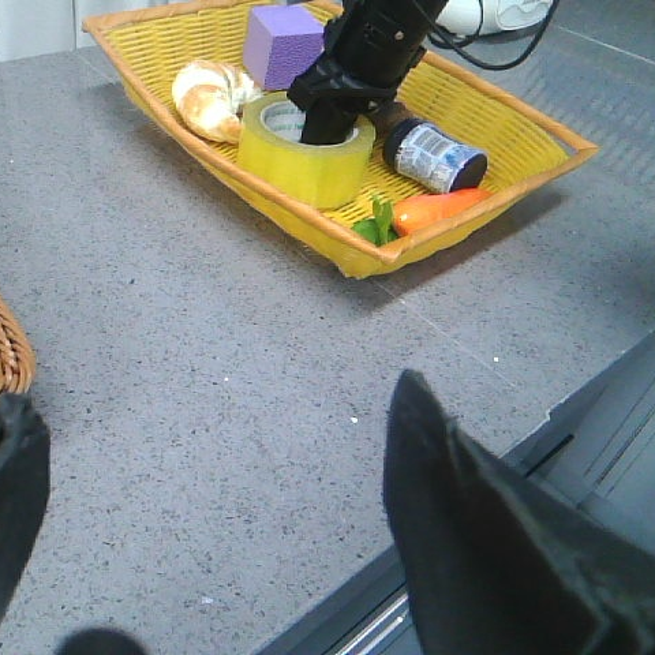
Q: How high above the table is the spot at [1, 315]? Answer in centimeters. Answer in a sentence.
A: Its height is 6.7 centimeters.
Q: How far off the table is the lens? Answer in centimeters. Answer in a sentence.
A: The camera is at 30.9 centimeters.
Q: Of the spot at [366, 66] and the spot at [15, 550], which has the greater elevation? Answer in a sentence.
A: The spot at [15, 550] is higher.
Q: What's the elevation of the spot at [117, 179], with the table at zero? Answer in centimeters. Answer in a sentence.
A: It's 0.0 centimeters up.
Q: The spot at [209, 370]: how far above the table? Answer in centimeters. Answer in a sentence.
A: Its height is 0.0 centimeters.
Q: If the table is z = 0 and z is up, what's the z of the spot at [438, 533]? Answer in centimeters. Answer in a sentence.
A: Its height is 22.6 centimeters.
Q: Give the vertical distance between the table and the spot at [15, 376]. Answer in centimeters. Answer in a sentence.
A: Its height is 6.7 centimeters.
